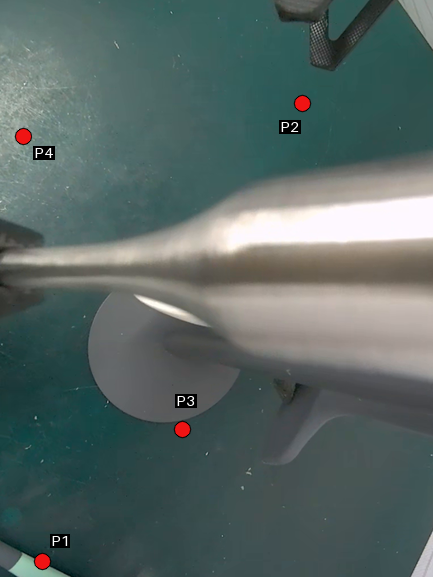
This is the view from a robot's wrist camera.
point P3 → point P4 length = 29.1 centimeters
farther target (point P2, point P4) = Point P2
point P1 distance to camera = 32.1 centimeters
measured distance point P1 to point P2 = 50.6 centimeters
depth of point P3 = 36.8 centimeters
